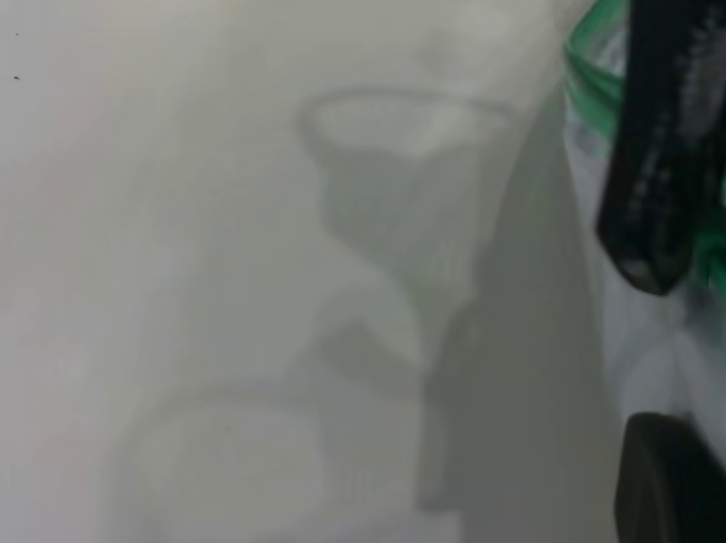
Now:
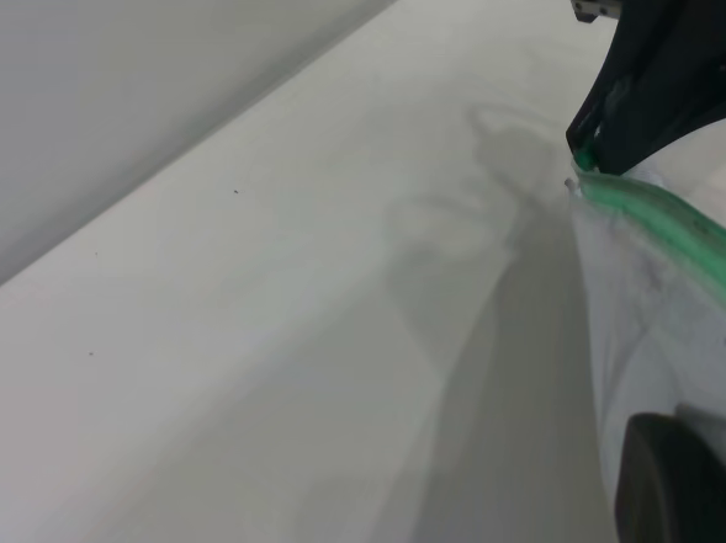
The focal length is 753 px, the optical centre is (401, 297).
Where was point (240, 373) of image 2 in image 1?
[29, 339]
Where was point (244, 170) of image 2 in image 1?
[25, 48]
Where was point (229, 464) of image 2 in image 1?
[19, 470]
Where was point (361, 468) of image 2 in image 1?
[198, 438]
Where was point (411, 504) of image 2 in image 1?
[265, 473]
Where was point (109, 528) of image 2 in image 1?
out of view
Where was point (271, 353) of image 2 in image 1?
[70, 303]
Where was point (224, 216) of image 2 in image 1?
[0, 118]
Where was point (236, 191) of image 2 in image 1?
[15, 80]
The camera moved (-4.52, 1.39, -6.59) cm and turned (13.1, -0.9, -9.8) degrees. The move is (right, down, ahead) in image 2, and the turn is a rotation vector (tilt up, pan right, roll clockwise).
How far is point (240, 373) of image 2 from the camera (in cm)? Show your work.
In image 1: (29, 339)
Lens distortion: small
Corrected for the turn = (29, 339) rotated by (-13.1, 0.9, 9.8) degrees = (16, 449)
Parallax in x = 16 - 240 = -224 px
Pixels from centre = 16 - 401 = -385 px
Depth = (focal length * move right - pixels from centre * move ahead) / parallax = (753 * (-4.52) - (-385) * (-6.59)) / (-224) = (-3403.56 - 2537.15) / (-224) = -5940.71 / (-224) = 26.5 cm
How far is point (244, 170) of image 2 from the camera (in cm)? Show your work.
In image 1: (25, 48)
Lens distortion: small
Corrected for the turn = (25, 48) rotated by (-13.1, 0.9, 9.8) degrees = (90, 174)
Parallax in x = 90 - 244 = -154 px
Pixels from centre = 90 - 401 = -311 px
Depth = (focal length * move right - pixels from centre * move ahead) / parallax = (753 * (-4.52) - (-311) * (-6.59)) / (-154) = (-3403.56 - 2049.49) / (-154) = -5453.05 / (-154) = 35.4 cm
